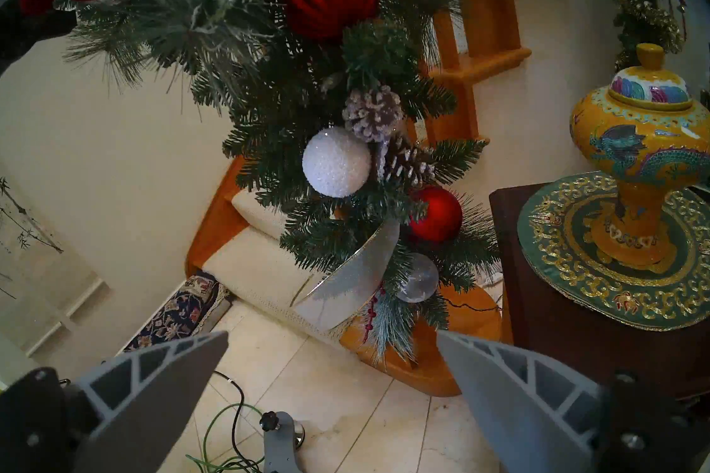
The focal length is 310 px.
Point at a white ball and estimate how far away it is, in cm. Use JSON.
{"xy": [336, 163], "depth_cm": 28.0}
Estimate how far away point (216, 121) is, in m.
1.532
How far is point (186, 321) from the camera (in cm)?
144.0
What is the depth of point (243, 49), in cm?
18.2
